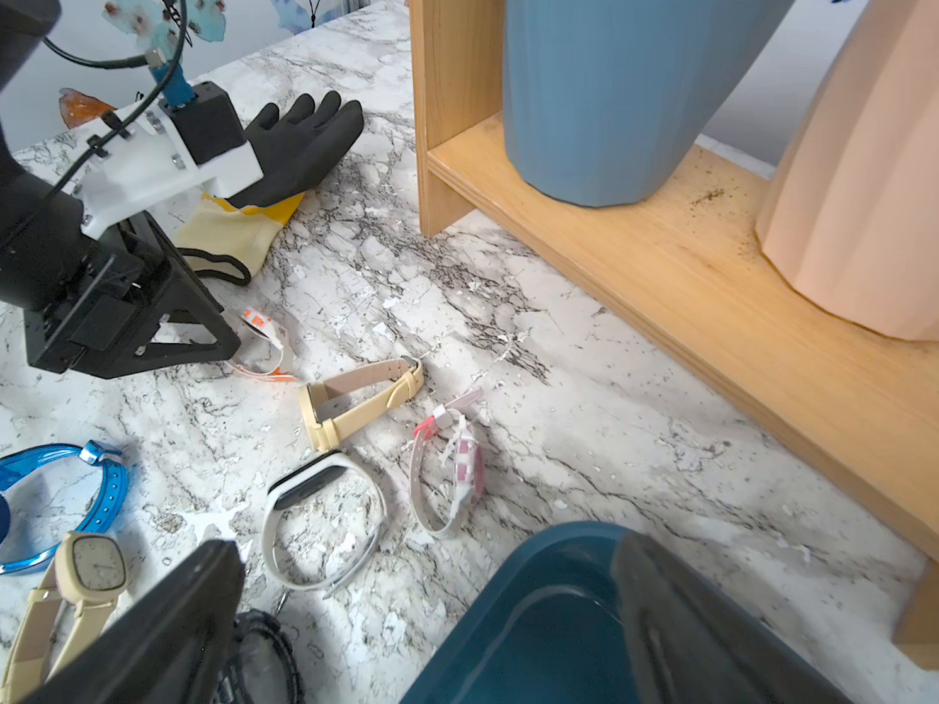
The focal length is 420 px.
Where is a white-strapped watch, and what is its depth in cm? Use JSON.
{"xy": [329, 466], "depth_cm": 23.9}
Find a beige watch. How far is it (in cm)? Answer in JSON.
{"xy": [85, 573], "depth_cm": 20.3}
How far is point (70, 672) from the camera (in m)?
0.064
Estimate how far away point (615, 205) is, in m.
0.261
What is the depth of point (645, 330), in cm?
22.2
